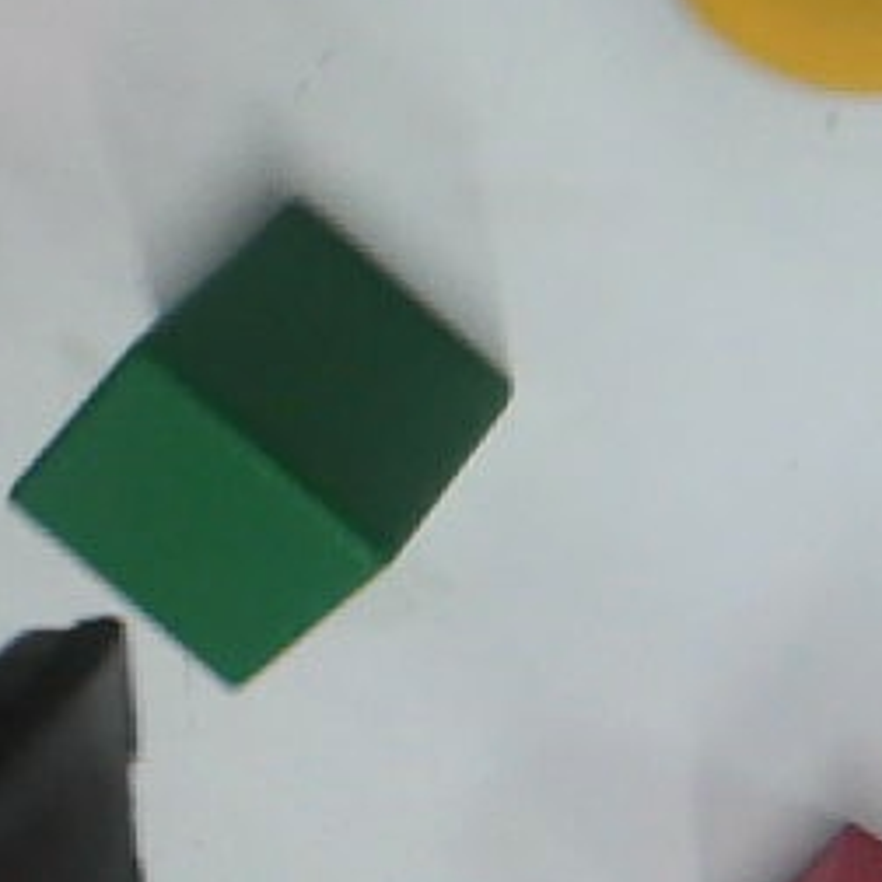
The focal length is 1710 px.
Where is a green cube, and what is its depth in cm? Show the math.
Location: (260, 453)
Edges: (134, 600), (402, 289)
Span in pixels = √((402 − 134)² + (600 − 289)²) = 411 px
Real span ≈ 6.3 cm
Distance from the camera = focal length × real span / span in pixels = 1710 × 6.3 / 411 = 26.2 cm
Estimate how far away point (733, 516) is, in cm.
27.6
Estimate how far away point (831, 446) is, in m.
0.261
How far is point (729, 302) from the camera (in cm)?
25.5
